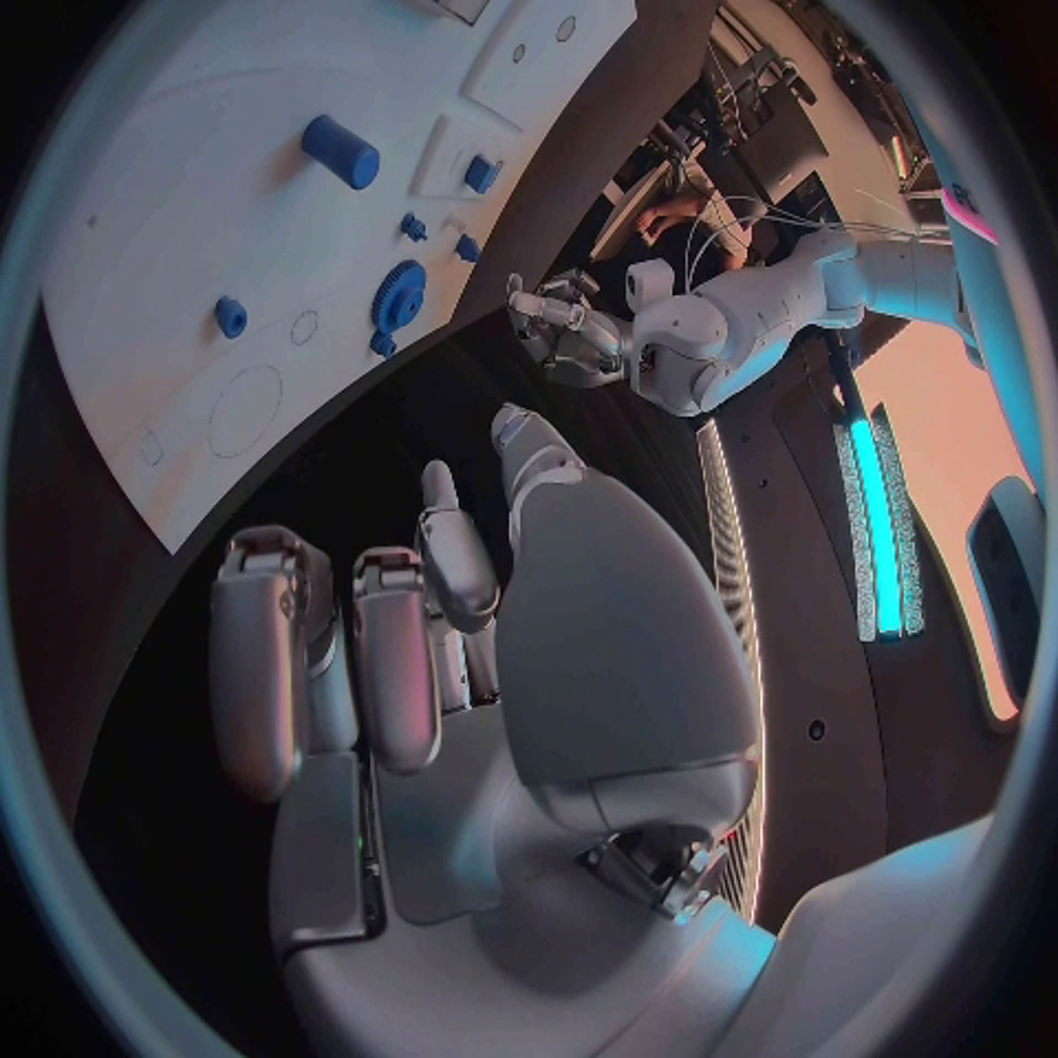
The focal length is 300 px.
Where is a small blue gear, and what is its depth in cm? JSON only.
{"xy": [402, 292], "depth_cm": 21.5}
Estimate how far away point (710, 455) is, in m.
2.086
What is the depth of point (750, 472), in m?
1.681
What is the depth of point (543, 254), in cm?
52.6
